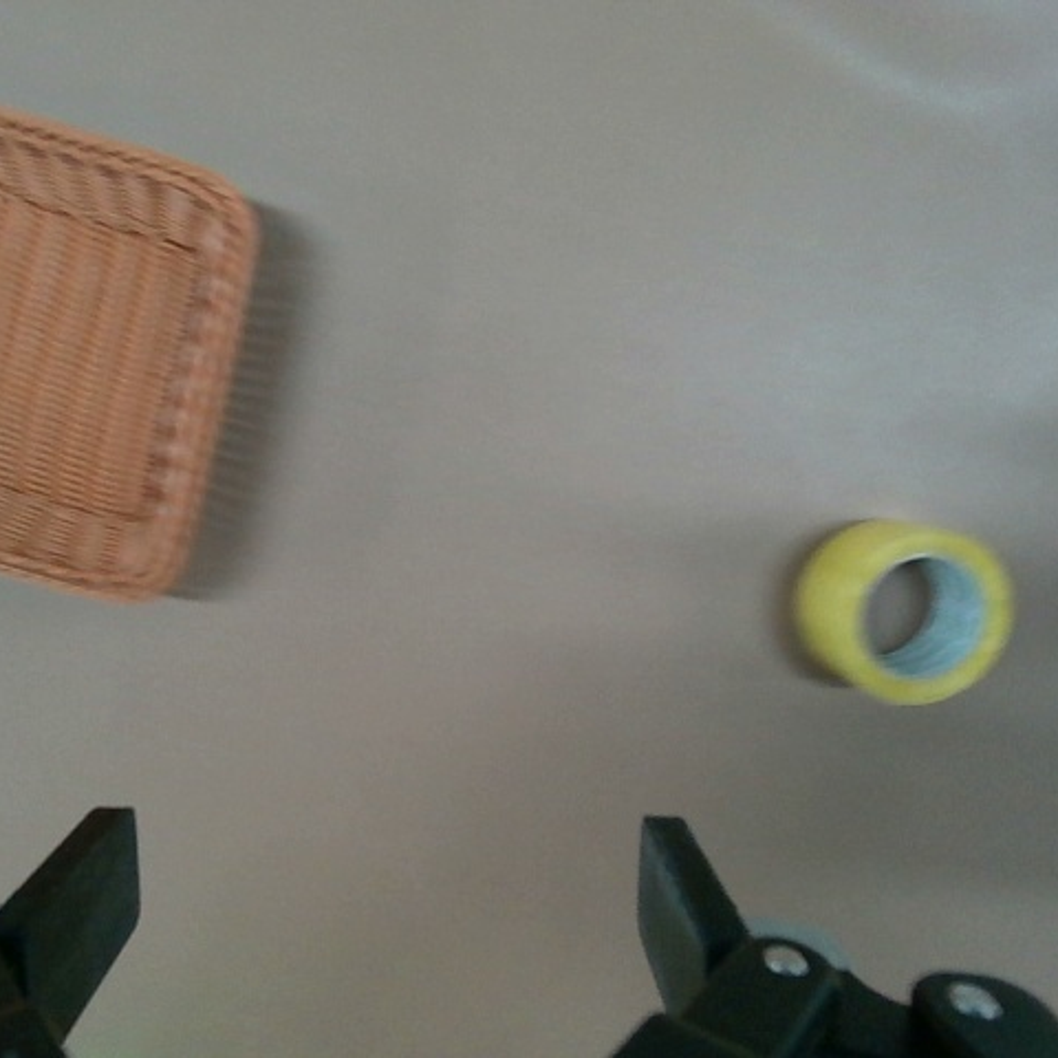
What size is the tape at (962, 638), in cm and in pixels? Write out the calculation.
Physical span ≈ 11.1 cm
Edge pixels: (882, 700), (921, 526)
Span in the image = √((921 − 882)² + (700 − 526)²) = 178 px
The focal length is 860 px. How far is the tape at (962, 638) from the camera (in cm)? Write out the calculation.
Distance from the camera = focal length × physical span ÷ span in the image = 860 × 11.1 ÷ 178 = 53.6 cm
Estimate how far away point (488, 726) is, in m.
0.569
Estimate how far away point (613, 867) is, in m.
0.588
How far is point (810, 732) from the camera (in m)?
0.578
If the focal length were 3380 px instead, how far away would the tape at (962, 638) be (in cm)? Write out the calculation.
Distance from the camera = focal length × physical span ÷ span in the image = 3380 × 11.1 ÷ 178 = 210.8 cm
